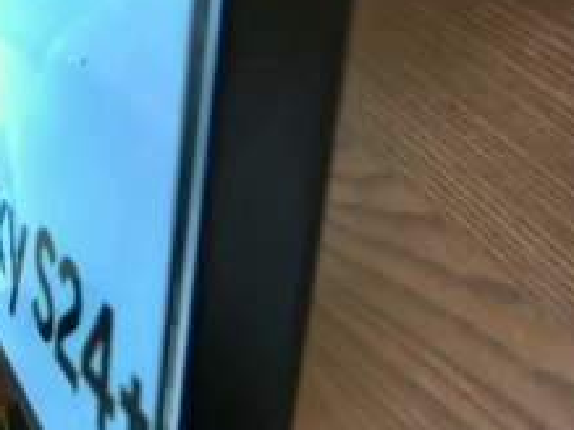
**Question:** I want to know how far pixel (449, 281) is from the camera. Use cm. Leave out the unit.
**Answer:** 35.5

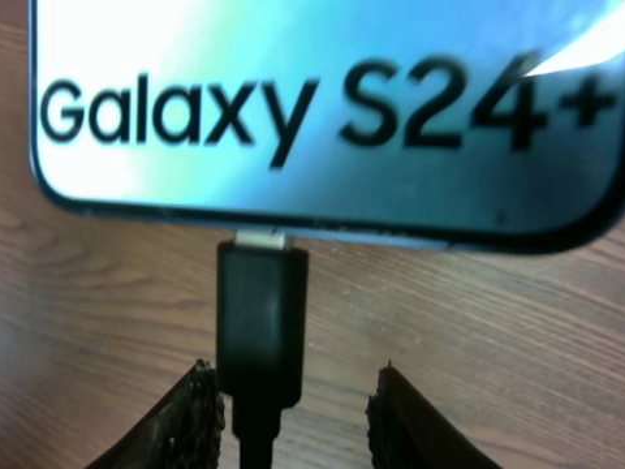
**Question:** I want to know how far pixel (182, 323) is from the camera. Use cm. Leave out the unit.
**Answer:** 30.6

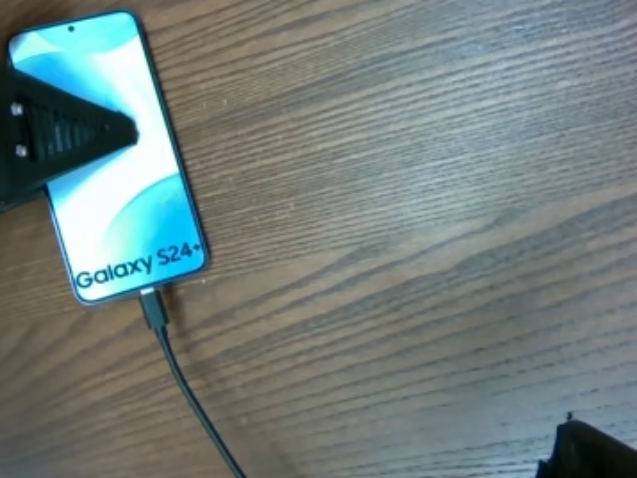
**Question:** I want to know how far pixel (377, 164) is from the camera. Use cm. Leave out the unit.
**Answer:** 30.4

